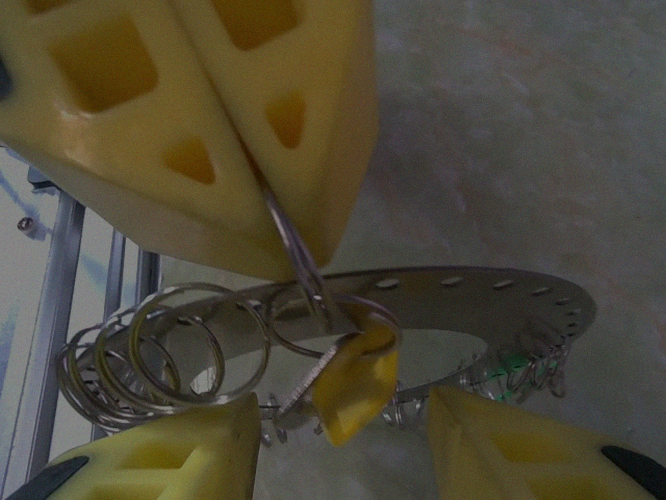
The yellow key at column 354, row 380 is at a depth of 8.5 cm.
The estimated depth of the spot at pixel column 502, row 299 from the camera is 9.4 cm.
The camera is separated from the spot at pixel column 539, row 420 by 7.3 cm.
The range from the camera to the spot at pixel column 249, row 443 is 8.5 cm.
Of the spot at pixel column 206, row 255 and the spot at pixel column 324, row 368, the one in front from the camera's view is the spot at pixel column 206, row 255.
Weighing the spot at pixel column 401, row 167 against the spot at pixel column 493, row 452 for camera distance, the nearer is the spot at pixel column 493, row 452.
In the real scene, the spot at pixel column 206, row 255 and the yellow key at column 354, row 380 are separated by 4.3 cm, point to point.
